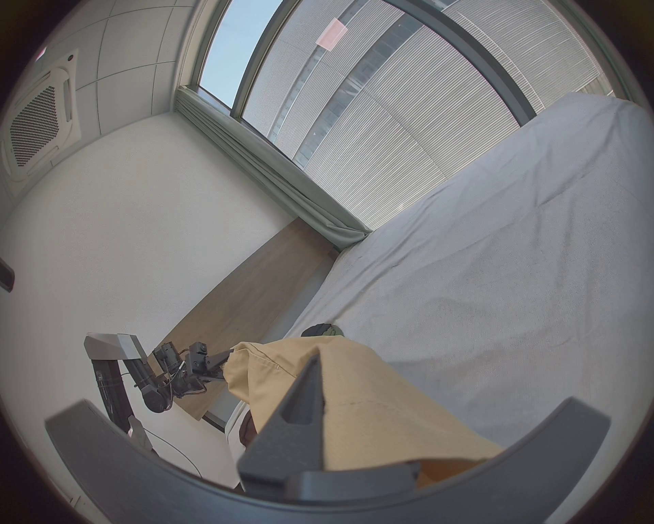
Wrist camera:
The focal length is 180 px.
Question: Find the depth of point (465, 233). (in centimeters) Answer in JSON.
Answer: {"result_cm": 40.9}

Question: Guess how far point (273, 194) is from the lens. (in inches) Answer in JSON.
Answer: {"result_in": 54.7}

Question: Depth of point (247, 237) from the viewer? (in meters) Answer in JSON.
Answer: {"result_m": 1.186}

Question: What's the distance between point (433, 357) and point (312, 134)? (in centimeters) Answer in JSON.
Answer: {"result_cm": 141.1}

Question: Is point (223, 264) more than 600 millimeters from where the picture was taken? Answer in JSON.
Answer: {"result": true}

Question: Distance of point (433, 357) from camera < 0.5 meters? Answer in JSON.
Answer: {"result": true}

